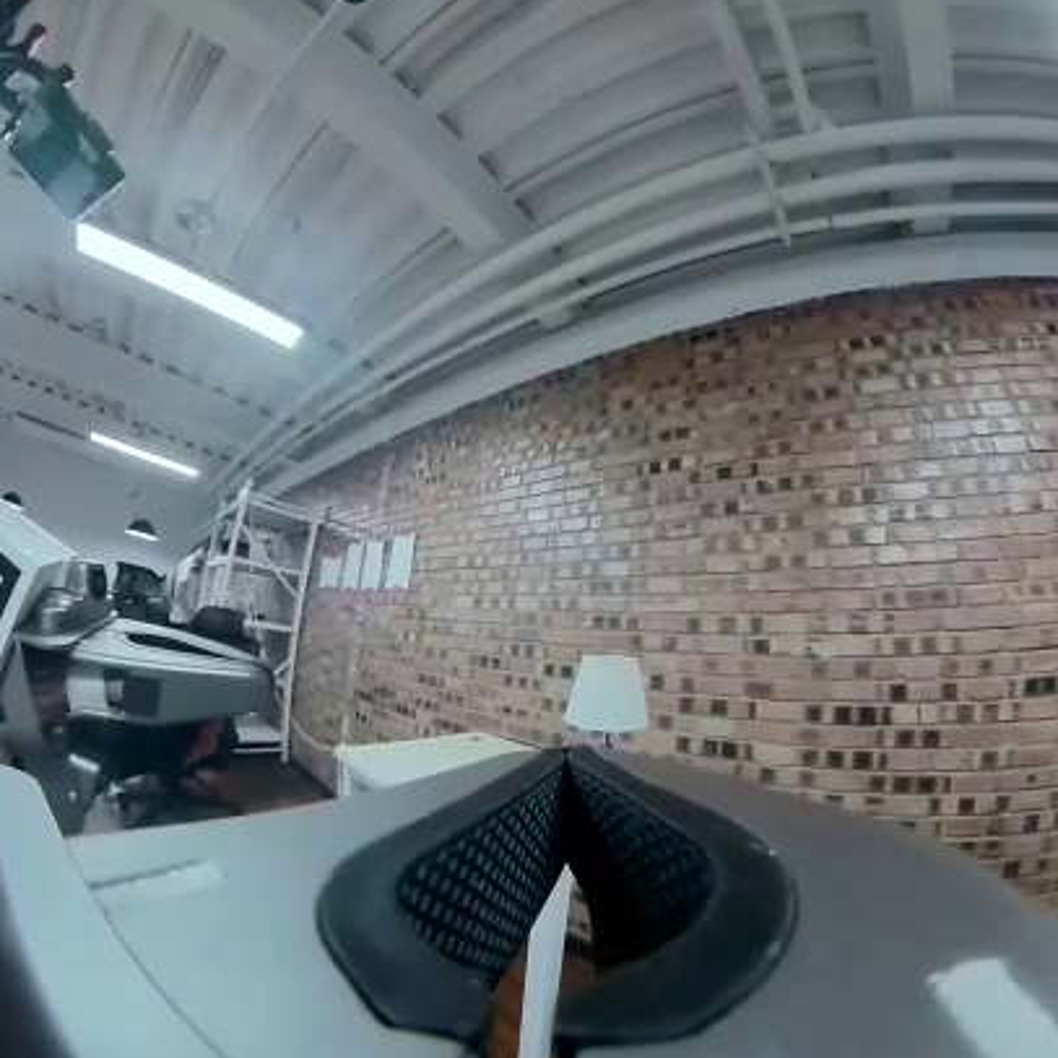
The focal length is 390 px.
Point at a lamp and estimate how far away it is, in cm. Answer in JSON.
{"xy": [606, 692], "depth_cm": 91.0}
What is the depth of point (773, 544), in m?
1.078
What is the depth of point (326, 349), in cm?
236.7
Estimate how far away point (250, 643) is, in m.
1.775
